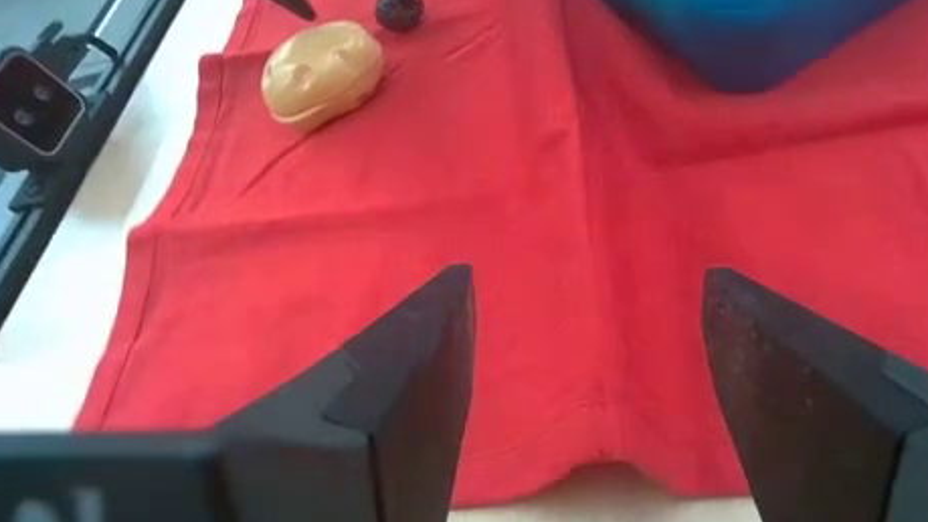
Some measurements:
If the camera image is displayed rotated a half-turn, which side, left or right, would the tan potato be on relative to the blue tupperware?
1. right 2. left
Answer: 1.
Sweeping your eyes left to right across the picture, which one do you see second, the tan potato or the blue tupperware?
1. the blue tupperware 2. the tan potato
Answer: 1.
